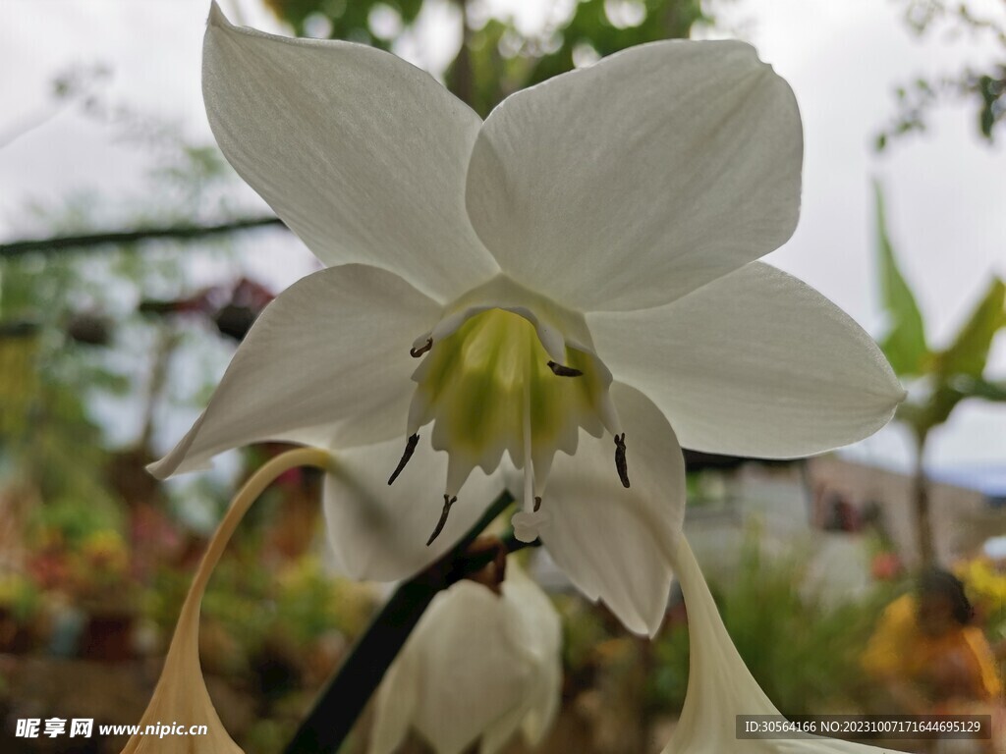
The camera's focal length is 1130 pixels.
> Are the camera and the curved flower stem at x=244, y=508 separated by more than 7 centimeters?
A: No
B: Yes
B
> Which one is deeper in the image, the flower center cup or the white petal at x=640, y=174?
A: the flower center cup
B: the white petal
A
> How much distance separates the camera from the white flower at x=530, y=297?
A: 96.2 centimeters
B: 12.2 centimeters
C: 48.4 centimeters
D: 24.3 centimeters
B
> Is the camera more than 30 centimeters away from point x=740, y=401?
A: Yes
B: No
B
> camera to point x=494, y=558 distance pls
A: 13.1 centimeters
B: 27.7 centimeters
A
